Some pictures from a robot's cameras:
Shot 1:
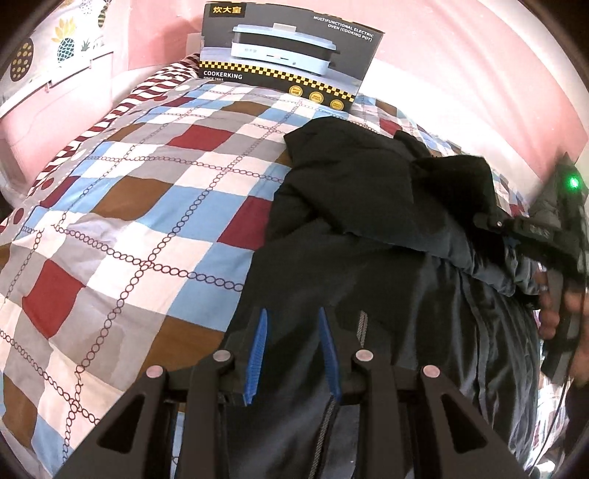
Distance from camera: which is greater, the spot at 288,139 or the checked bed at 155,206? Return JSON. {"result": "spot at 288,139"}
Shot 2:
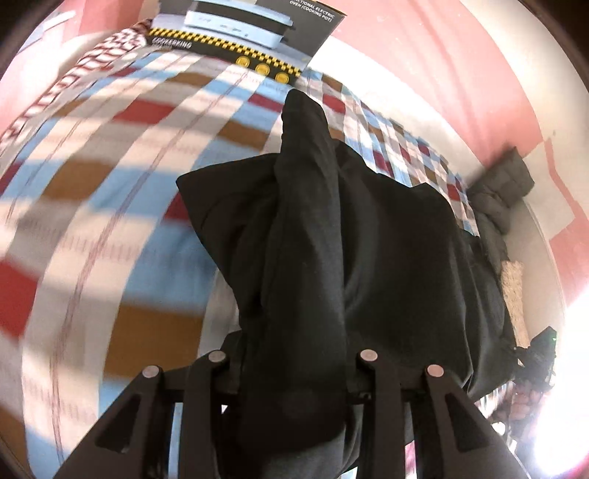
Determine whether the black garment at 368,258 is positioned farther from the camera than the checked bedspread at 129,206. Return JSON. {"result": false}
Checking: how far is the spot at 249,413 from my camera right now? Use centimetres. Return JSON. {"result_cm": 6.3}
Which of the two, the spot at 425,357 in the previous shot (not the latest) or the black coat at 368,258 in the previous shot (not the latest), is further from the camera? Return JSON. {"result": "black coat at 368,258 in the previous shot (not the latest)"}
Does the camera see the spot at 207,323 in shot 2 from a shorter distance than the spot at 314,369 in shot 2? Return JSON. {"result": false}
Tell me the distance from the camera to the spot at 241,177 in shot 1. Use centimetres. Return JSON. {"result_cm": 25.9}
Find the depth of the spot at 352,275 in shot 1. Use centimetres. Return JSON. {"result_cm": 17.6}
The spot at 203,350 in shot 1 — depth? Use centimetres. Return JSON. {"result_cm": 14.5}
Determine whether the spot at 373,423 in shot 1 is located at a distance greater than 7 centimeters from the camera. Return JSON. {"result": false}
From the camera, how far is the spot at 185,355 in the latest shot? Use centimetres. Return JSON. {"result_cm": 15.2}
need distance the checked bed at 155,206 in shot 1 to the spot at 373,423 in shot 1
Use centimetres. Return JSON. {"result_cm": 24.7}
